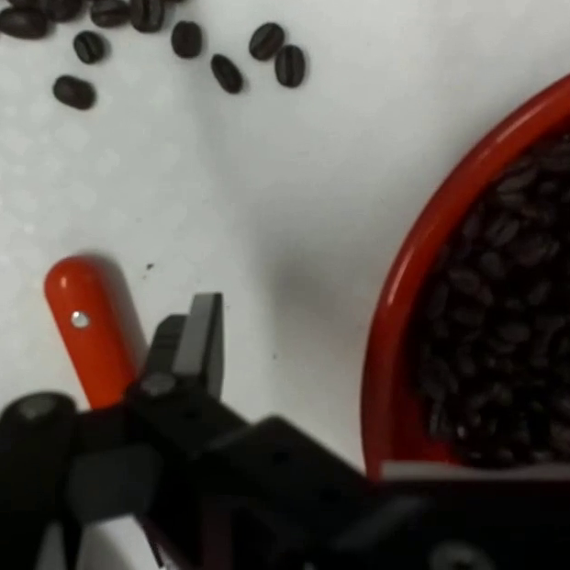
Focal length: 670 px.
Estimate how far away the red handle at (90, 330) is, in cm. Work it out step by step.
Actual size ≈ 1.6 cm
Edges: (63, 341), (118, 320)
Size in the image = sqrt((118 - 63)^2 + (341 - 320)^2) = 59 px
Depth = focal length * actual size / size in the image = 670 * 1.6 / 59 = 18.2 cm
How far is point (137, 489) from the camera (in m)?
0.11
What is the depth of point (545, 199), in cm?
18.1
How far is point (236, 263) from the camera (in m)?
0.20
